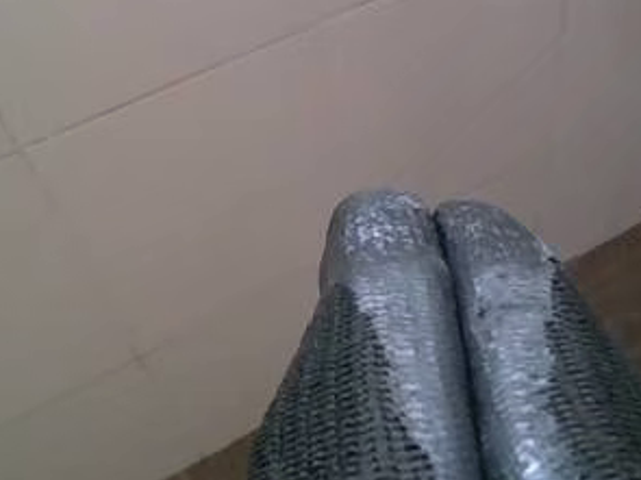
What's the depth to the spot at pixel 500,298?
69 mm
Is distance camera to the spot at pixel 435,379 smaller than 30 mm?
no
What's the camera's distance to the spot at pixel 320,109?
580 mm
